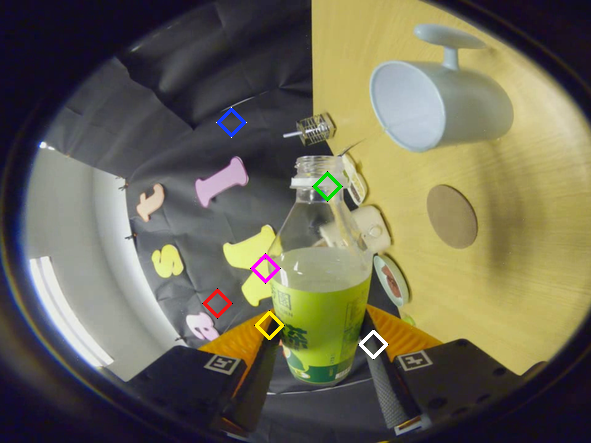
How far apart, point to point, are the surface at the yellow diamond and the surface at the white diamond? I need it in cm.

6.6

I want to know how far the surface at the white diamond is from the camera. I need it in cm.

8.3

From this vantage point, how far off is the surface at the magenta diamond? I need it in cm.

85.5

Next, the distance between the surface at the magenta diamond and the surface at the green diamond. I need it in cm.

81.3

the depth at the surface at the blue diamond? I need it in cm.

82.8

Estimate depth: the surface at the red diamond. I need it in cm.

91.0

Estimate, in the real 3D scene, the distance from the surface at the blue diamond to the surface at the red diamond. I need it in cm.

105.9

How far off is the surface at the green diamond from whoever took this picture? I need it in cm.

10.0

